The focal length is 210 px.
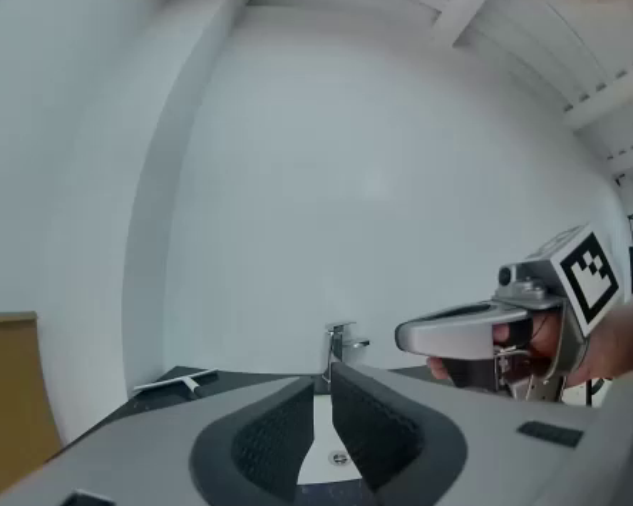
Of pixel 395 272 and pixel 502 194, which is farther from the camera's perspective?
pixel 502 194

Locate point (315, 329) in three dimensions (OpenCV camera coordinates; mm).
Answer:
(-2, 238, 637)

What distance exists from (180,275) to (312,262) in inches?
16.67

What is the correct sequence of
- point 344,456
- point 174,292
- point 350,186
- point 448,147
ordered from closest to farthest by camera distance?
point 344,456, point 174,292, point 350,186, point 448,147

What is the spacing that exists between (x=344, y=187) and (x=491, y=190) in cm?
71.8

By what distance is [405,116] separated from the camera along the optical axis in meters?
0.806

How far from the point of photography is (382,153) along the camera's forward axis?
0.759m

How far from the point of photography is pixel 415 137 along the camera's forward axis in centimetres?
79.4

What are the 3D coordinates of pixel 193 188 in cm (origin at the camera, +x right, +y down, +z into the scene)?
(-41.2, -21.8, 65.4)

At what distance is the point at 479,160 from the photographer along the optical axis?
0.833m

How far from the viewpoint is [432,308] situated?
2.277 feet

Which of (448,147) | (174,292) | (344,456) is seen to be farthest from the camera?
(448,147)

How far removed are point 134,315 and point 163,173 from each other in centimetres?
41.8

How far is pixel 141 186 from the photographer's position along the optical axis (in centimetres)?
46.5

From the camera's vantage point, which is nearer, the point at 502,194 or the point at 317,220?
the point at 317,220

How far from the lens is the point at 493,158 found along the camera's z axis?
0.852 meters

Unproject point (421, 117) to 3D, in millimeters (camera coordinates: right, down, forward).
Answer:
(461, -607, 818)

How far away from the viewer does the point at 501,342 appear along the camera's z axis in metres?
0.122

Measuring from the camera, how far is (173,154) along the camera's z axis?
593 mm

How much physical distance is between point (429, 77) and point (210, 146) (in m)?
1.125

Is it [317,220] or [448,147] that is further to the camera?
[448,147]

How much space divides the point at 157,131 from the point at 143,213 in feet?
0.781

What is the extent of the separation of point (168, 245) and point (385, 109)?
0.979m
